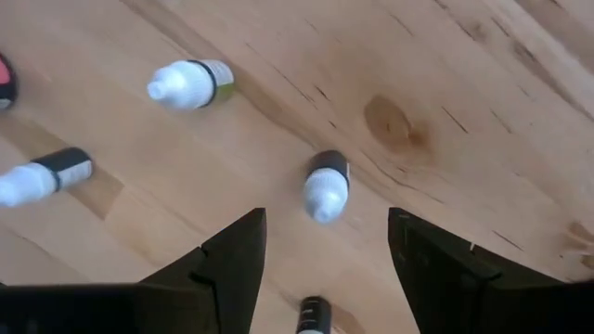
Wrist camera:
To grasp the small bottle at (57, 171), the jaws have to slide left.
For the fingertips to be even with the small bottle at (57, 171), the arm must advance 4.0 centimeters.
